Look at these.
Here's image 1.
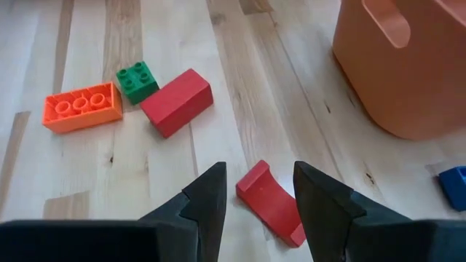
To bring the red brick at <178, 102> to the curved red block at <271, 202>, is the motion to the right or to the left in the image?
Right
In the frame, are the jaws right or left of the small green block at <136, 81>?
Right
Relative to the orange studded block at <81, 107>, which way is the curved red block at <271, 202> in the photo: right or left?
Right
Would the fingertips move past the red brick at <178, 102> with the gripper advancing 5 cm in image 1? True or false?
False
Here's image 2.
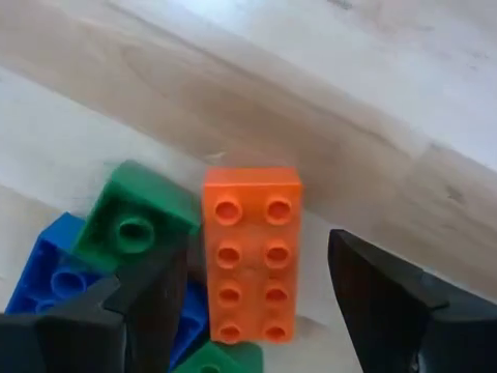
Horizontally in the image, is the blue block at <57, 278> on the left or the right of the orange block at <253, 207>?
Left
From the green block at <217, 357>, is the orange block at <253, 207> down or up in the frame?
Up
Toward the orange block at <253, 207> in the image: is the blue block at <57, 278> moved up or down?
Up
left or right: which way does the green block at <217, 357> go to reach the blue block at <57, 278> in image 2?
Left
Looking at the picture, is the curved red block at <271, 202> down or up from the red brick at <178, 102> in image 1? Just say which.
Down
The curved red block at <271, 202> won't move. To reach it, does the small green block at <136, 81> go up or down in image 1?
Down
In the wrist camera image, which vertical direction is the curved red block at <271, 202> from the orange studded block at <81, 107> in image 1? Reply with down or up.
Down
